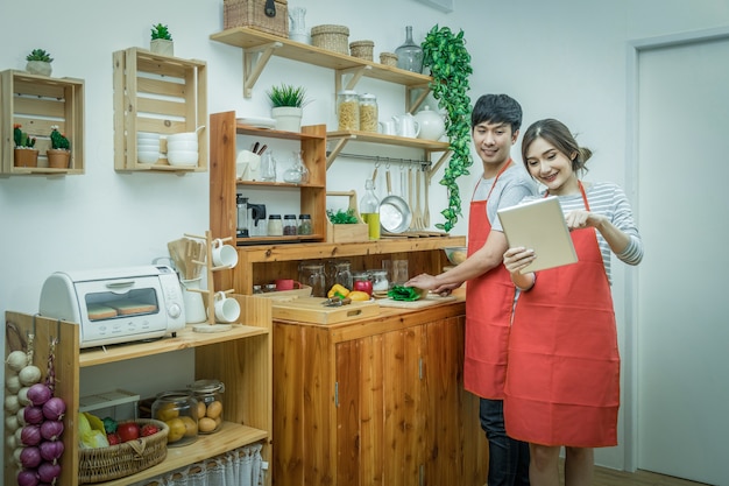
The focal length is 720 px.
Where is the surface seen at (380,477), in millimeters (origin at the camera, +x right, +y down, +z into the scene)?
(61, 909, 2777)

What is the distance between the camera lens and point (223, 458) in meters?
2.50

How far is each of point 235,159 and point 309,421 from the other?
105 centimetres

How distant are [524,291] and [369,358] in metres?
0.64

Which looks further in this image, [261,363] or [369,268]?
[369,268]

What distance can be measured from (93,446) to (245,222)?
3.57ft

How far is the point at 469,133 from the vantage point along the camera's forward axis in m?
4.30

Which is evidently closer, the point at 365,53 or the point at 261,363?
the point at 261,363

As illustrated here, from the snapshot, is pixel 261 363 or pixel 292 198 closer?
pixel 261 363

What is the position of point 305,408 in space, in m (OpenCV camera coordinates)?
(-0.22, 0.61, 2.64)

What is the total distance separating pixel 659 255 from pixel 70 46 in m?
2.95

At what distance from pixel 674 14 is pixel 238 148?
7.61 ft

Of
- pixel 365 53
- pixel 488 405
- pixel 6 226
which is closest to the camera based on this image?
pixel 6 226

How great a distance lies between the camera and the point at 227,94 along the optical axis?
301 cm

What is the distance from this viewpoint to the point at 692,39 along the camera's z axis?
11.7 ft

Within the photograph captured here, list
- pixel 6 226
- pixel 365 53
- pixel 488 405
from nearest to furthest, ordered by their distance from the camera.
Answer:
pixel 6 226
pixel 488 405
pixel 365 53

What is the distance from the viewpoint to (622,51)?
12.5 feet

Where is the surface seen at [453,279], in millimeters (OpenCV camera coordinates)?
(352, 143, 2824)

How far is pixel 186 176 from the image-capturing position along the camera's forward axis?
2.84 metres

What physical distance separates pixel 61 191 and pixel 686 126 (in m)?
2.97

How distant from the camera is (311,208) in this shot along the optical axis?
10.6 ft

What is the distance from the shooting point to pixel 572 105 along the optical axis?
4.00m

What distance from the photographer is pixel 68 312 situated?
2.13 meters
